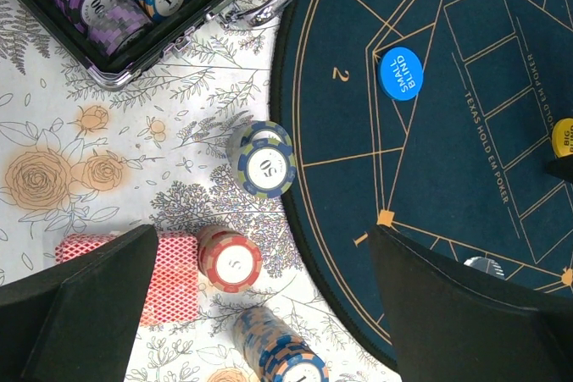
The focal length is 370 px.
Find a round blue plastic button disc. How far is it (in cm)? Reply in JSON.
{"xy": [401, 64], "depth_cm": 34.4}
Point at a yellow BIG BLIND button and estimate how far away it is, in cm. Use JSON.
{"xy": [568, 136], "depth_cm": 43.3}
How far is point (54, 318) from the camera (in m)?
0.076
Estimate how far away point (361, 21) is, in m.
0.333
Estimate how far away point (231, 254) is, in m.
0.252
